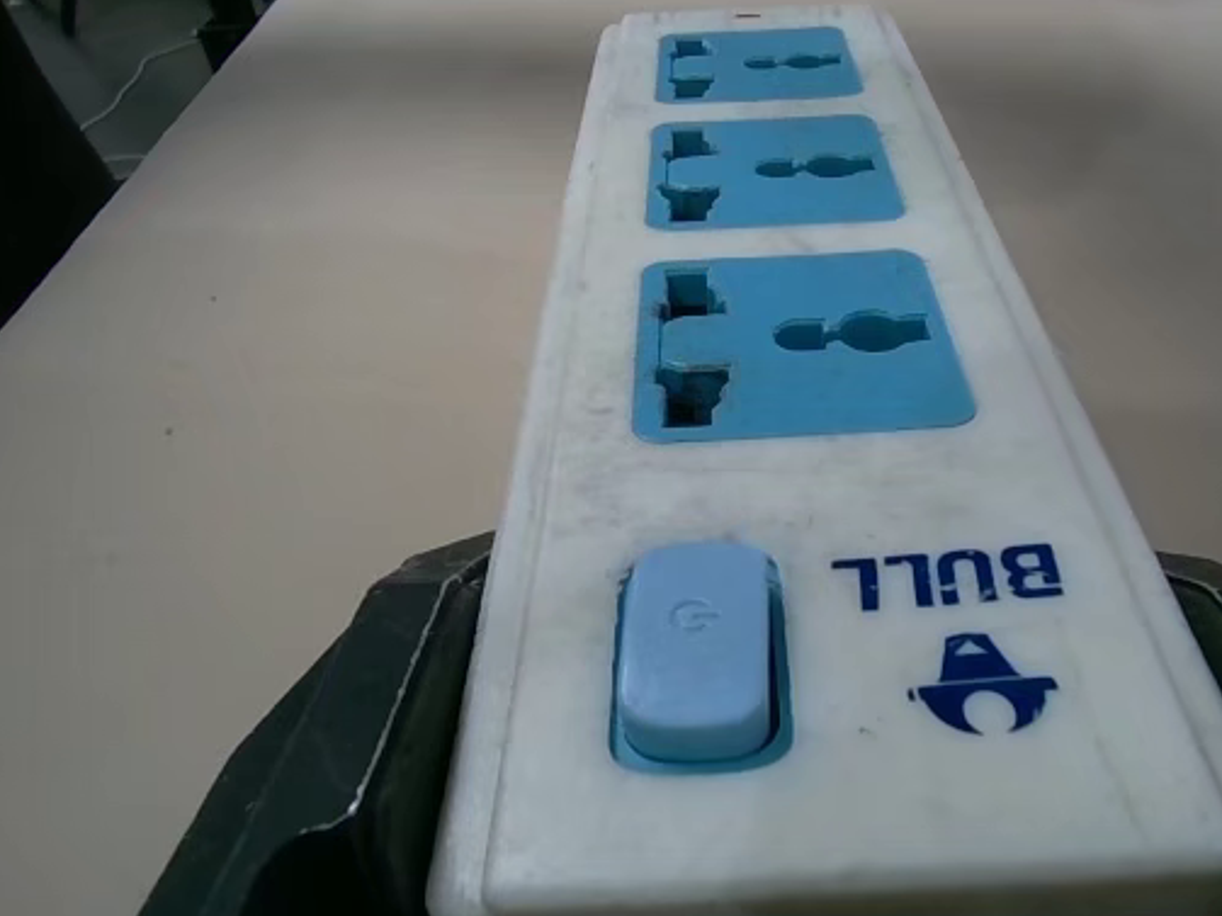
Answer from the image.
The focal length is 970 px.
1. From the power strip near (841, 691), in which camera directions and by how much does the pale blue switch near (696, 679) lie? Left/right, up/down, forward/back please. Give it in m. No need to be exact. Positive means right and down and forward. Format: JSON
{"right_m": -0.01, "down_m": 0.00, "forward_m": 0.00}
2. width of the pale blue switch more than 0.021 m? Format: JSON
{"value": false}
